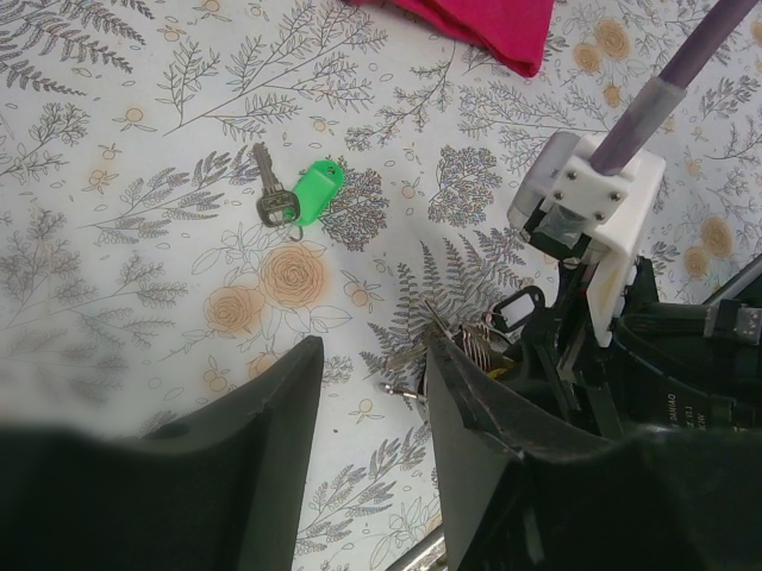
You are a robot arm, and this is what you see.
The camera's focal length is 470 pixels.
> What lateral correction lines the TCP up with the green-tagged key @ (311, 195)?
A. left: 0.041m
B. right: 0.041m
A. left: 0.041m
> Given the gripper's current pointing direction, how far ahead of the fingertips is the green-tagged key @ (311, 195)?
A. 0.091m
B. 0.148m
B. 0.148m
